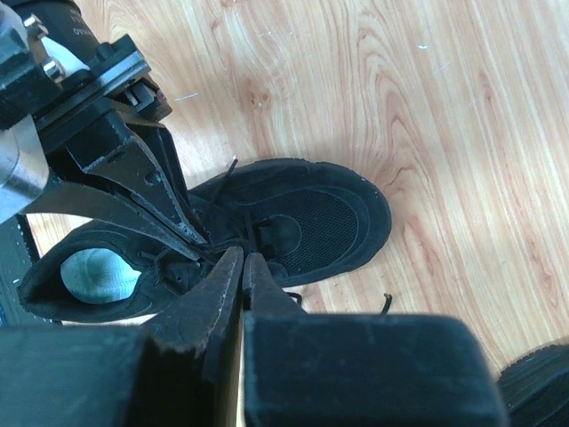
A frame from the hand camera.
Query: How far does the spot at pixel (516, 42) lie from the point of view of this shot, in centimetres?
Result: It's about 29.1 cm away.
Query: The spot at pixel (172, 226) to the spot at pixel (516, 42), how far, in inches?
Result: Around 11.1 in, point to point.
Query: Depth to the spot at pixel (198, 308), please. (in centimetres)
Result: About 8.7 cm from the camera.
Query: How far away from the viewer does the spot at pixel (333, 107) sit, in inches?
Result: That's 12.5 in.
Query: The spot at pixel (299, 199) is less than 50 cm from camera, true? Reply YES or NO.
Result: YES
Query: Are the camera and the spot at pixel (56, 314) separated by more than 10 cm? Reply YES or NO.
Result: YES
